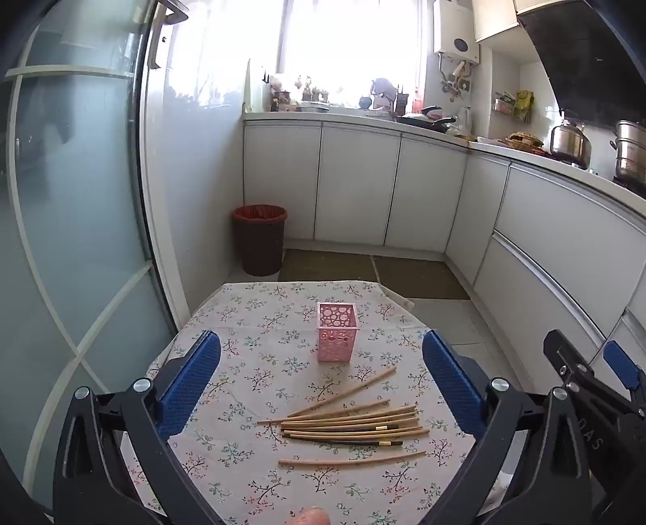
### From where this photo was taken, how far away is pixel [251, 280]? Roughly is fine.
118 centimetres

### Checking: how far is pixel [150, 245] from my camera right now? Roughly is fine.
40 centimetres

### Measure how far pixel [332, 99] and pixel [478, 339] are from each other. Roughly is fine.
175 centimetres

### Is it the case that pixel [389, 192] is closer to the camera than pixel [478, 339]? (Y/N)
N

### Taking pixel [463, 157] as the reference, how far behind it is pixel [332, 99] in depth? Roughly is fine.
40 centimetres

### How far away from the viewer does pixel [490, 127] sit? Roughly is fine.
119 centimetres

